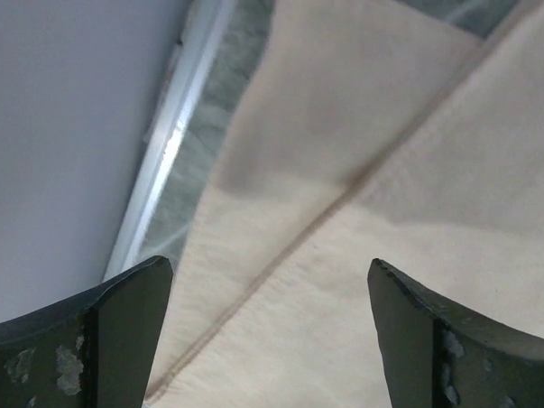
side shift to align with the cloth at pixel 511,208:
Right by 10.4 cm
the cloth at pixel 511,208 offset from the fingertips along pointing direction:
2.9 cm
